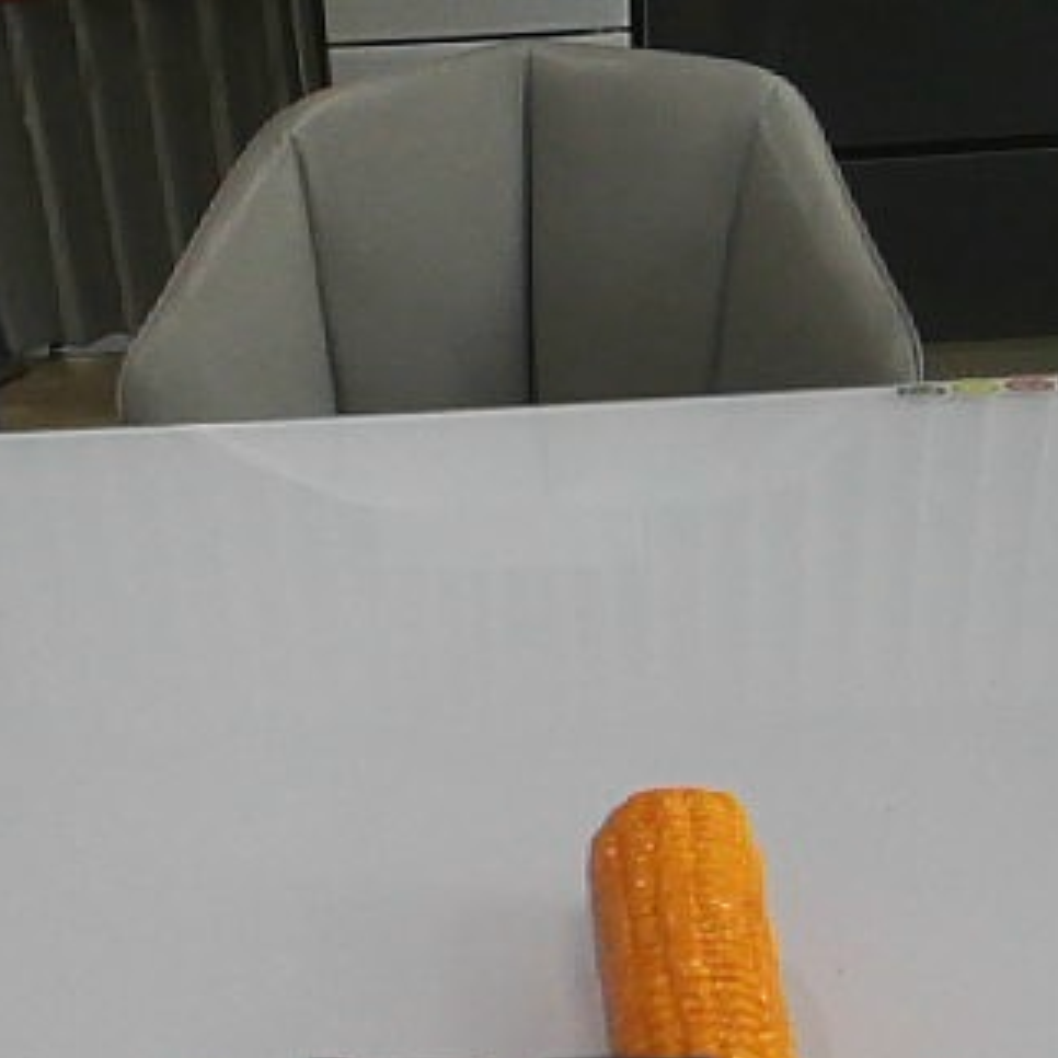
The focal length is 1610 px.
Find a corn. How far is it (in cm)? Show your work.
Location: (694, 951)
Endpoints: (602, 991), (781, 967)
Apparent span = √((781 - 602)² + (991 - 967)²) = 181 px
Real span ≈ 4.1 cm
Depth = focal length · real span / apparent span = 1610 · 4.1 / 181 = 36.5 cm
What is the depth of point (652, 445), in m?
0.814
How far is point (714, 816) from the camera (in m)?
0.406
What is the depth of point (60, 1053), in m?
0.408
